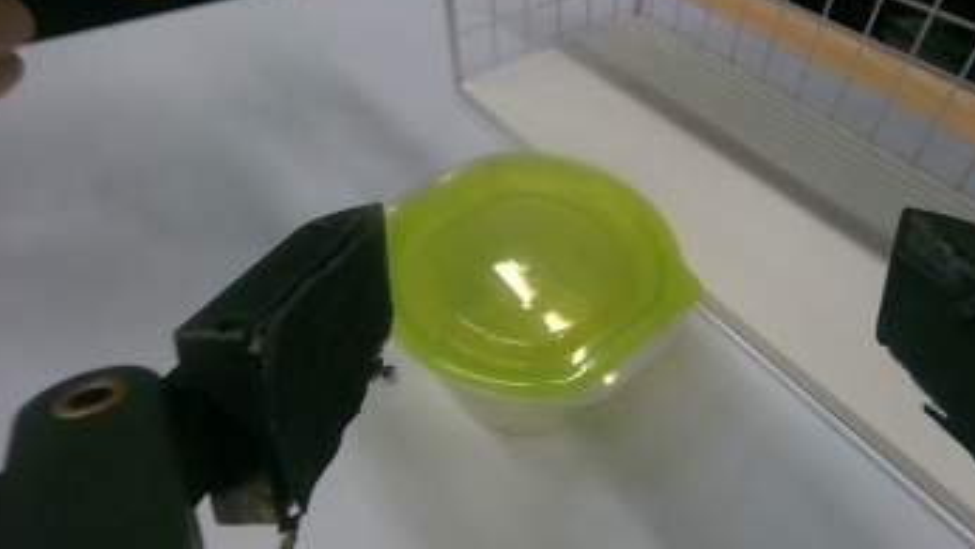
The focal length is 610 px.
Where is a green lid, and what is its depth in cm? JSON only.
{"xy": [542, 277], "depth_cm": 21.2}
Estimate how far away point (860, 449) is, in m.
0.23
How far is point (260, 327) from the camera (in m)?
0.06
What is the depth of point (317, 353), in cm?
7.0
